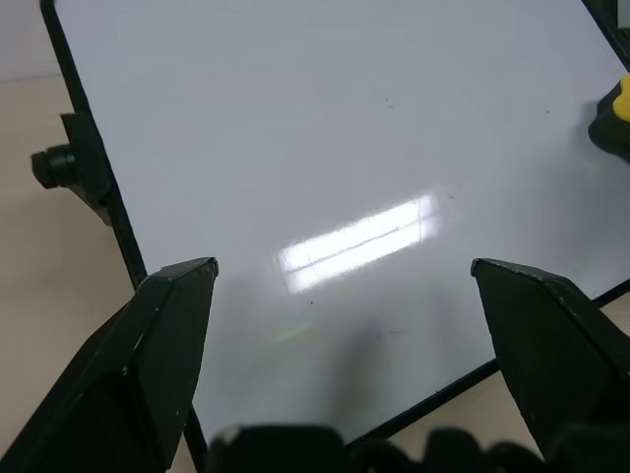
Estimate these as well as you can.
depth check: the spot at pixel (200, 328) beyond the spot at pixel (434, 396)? no
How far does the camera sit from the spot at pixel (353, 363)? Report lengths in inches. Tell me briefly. Approximately 5.2 inches.
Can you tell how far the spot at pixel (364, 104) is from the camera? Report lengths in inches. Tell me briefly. Close to 6.6 inches.
